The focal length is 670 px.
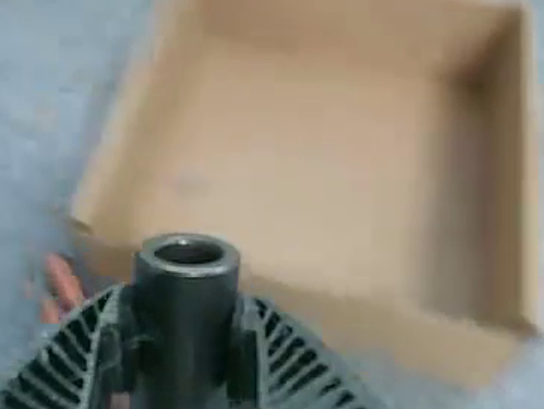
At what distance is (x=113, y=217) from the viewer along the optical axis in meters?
0.253

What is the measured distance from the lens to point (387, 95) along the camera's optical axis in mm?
324

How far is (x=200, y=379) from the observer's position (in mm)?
119

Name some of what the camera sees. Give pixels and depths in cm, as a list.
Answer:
- black sleeve (189,337): 11.6 cm
- empty cardboard box (322,135): 30.9 cm

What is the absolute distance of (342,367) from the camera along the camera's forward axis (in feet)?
0.341

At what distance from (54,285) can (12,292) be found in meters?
0.018

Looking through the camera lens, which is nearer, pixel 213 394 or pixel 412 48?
pixel 213 394

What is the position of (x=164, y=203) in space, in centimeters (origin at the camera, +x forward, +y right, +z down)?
(28.4, -4.6, -0.1)

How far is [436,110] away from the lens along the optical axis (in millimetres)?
321

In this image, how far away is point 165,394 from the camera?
0.120m

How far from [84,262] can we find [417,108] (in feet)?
0.548

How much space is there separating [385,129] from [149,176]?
0.110 m

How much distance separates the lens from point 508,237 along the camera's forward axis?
245mm

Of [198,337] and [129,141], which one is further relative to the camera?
[129,141]

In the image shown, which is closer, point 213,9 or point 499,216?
point 499,216

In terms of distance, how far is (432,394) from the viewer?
0.250m

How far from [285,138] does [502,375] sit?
0.130 m

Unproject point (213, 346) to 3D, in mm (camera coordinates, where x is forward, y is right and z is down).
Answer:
(119, -10, 25)
